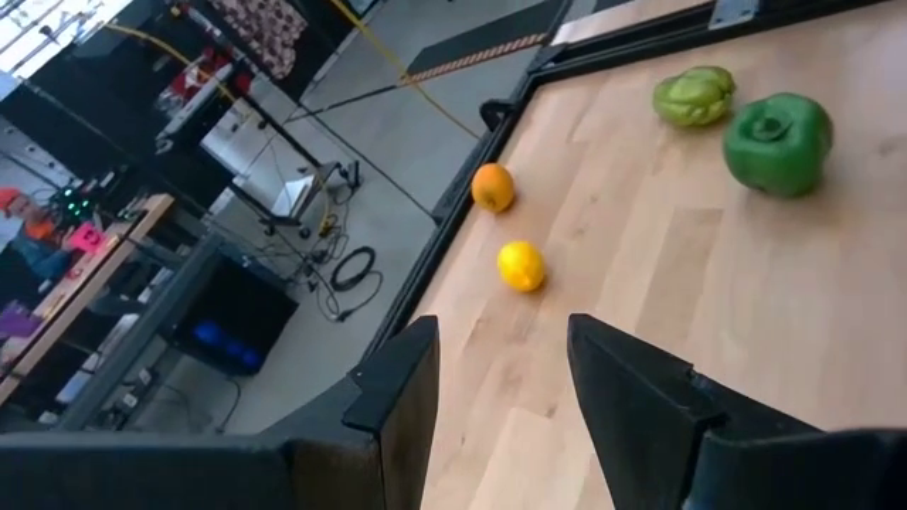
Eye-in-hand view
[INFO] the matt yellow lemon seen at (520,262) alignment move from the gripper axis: right 5.9 cm, then down 12.2 cm
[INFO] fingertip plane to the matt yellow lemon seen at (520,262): 38.3 cm
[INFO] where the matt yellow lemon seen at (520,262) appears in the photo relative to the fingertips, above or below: above
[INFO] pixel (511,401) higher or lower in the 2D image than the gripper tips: lower
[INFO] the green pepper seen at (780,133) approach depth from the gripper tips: 29.9 cm
